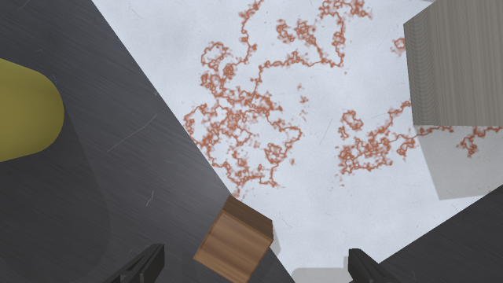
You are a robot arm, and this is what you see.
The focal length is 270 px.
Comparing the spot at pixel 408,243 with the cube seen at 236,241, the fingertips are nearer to the cube seen at 236,241.
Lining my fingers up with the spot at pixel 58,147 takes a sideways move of 0.126 m left.
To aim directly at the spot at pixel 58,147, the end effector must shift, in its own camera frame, up.
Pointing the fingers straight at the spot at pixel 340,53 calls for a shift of 0.049 m right and 0.109 m up.
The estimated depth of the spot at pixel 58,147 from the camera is 0.170 m.
